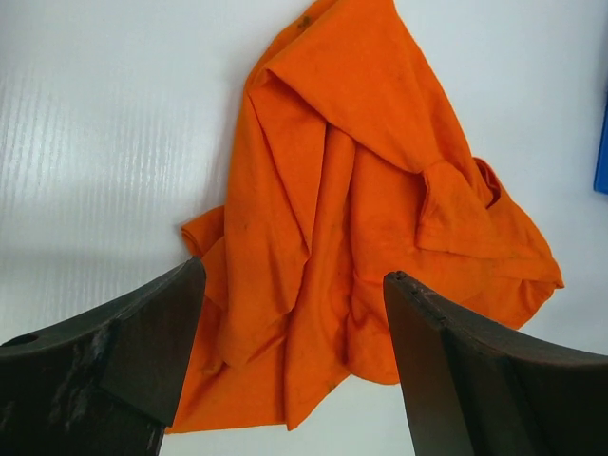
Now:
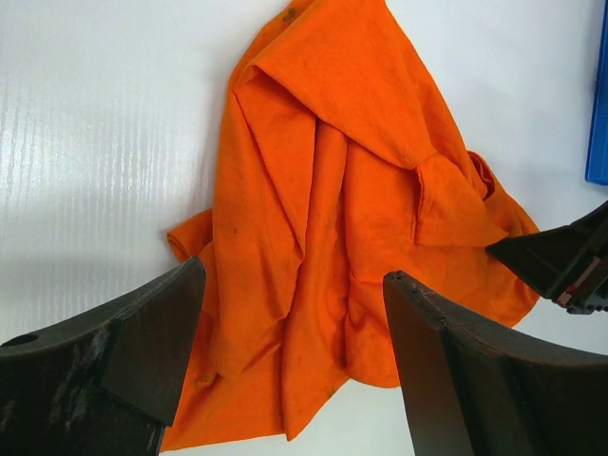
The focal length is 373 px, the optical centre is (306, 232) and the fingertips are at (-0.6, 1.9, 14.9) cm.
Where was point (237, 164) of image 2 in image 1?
[249, 164]
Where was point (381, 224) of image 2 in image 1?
[386, 226]
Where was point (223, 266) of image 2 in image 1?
[233, 260]
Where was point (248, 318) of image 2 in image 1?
[254, 310]
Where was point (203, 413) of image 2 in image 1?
[209, 399]
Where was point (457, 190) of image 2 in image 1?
[461, 196]
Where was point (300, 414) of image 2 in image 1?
[301, 406]
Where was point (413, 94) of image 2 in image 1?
[421, 101]
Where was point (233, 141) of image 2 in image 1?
[246, 141]
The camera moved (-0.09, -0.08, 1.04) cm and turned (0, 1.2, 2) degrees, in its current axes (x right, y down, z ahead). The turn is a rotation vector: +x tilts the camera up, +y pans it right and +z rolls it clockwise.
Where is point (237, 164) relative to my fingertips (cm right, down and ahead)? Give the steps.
Match in image 1: (249, 164)
Lens distortion: small
Without the rotation = (249, 164) rotated by (0, -1.2, -2) degrees = (239, 166)
Disparity in x = 239 - 237 = 2 px, too small to triangulate
Depth by eye ≈ 20.4 cm
Right of the camera = (x - centre x) * depth / focal length = (237 - 306) * 20.4 / 373 = -3.8 cm
Down from the camera = (y - centre y) * depth / focal length = (164 - 232) * 20.4 / 373 = -3.7 cm
From the fingertips = (right, down, depth) - fingertips = (-3.8, -3.7, 20.4) - (-0.6, 1.9, 14.9) = (-3.2, -5.6, 5.5) cm
Would the fingertips close on that exact spot? no
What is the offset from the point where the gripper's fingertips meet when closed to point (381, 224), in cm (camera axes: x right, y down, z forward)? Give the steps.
Match in image 1: (386, 226)
Lens distortion: small
Without the rotation = (386, 226) rotated by (0, -1.2, -2) degrees = (378, 223)
Disparity in x = 378 - 381 = -3 px, too small to triangulate
Depth by eye ≈ 27.3 cm
Right of the camera = (x - centre x) * depth / focal length = (381 - 306) * 27.3 / 373 = 5.5 cm
Down from the camera = (y - centre y) * depth / focal length = (224 - 232) * 27.3 / 373 = -0.6 cm
From the fingertips = (right, down, depth) - fingertips = (5.5, -0.6, 27.3) - (-0.6, 1.9, 14.9) = (6.1, -2.5, 12.4) cm
Would the fingertips close on that exact spot? no
